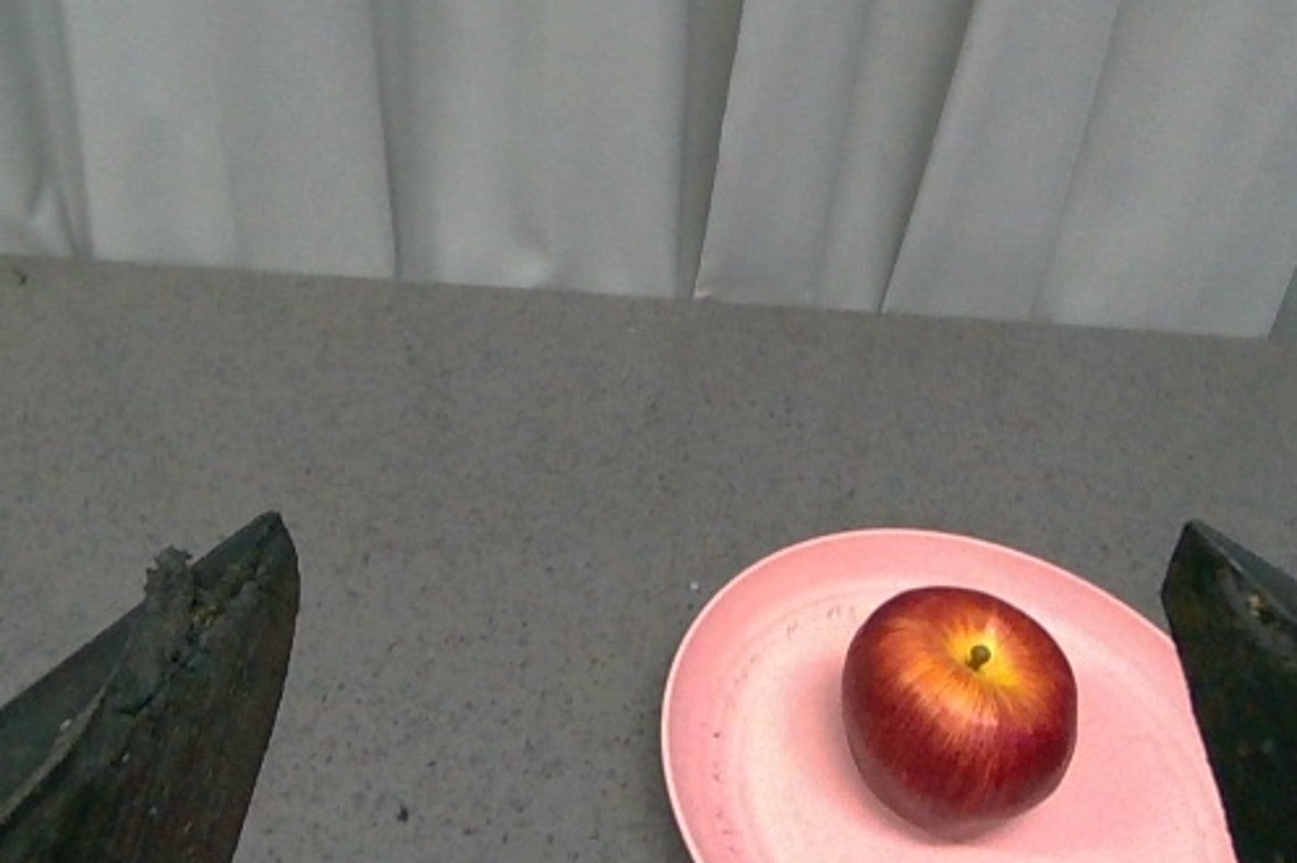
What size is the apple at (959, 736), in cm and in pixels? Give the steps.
Real size ~ 8.3 cm
Edge pixels: (959, 589), (959, 838)
Apparent size = 838 - 589 = 249 px
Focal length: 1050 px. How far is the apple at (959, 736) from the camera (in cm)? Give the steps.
Distance from the camera = focal length * real size / apparent size = 1050 * 8.3 / 249 = 35.0 cm
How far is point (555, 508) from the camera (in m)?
0.522
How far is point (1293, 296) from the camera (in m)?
0.713
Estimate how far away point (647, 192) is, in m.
0.657
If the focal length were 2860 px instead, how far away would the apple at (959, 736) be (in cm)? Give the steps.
Distance from the camera = focal length * real size / apparent size = 2860 * 8.3 / 249 = 95.3 cm
